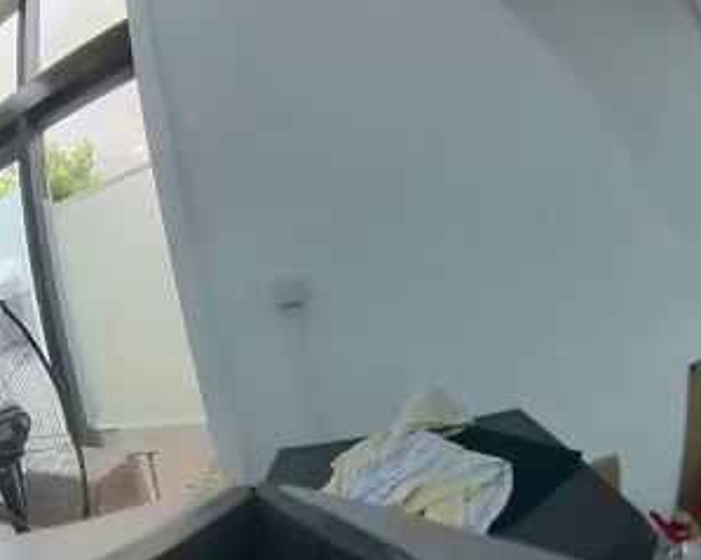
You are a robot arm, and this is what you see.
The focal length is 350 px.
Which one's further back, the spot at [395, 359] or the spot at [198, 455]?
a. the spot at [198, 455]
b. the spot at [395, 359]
a
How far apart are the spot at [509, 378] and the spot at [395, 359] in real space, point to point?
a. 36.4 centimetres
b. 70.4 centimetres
a
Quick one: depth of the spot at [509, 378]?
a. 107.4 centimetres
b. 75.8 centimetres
a
